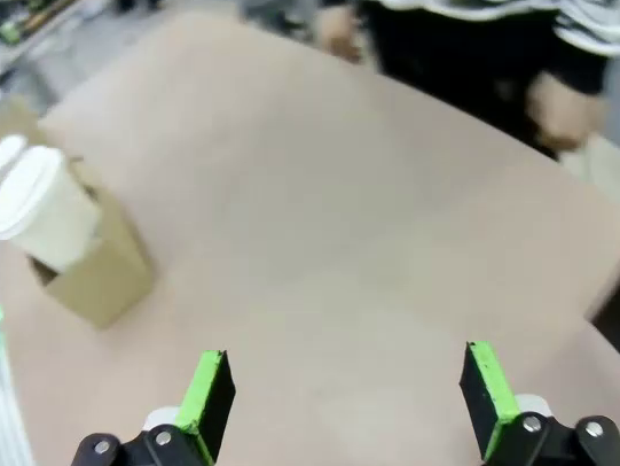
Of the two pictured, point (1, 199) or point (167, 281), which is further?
point (167, 281)

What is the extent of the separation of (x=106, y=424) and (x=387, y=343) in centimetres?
27.0

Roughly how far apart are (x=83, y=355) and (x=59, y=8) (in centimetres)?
212.0

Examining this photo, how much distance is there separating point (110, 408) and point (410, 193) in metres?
0.350

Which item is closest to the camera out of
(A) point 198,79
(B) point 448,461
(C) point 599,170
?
(B) point 448,461

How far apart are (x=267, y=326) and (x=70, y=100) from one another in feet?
2.521

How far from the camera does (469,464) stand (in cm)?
23.9

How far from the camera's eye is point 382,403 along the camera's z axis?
28.2cm

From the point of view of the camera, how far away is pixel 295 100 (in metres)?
0.517

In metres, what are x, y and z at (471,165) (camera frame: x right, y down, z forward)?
(0.156, -0.066, 0.379)

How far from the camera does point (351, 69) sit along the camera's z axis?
52.4 centimetres

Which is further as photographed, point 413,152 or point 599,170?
point 599,170

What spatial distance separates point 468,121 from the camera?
41.4 cm

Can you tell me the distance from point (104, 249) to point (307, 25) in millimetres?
2179

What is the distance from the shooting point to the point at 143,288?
39.6cm

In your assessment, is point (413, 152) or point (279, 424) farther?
point (413, 152)

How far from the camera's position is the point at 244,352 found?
0.337m

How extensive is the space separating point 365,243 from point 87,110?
0.658m

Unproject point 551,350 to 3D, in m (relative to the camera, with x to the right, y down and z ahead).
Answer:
(0.179, 0.086, 0.264)

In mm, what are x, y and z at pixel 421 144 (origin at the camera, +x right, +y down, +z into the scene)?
(114, -92, 413)

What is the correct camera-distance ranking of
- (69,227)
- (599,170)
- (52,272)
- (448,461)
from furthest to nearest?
(599,170) > (52,272) > (69,227) > (448,461)

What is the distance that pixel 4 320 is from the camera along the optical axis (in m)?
0.457

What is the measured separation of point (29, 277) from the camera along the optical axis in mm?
486
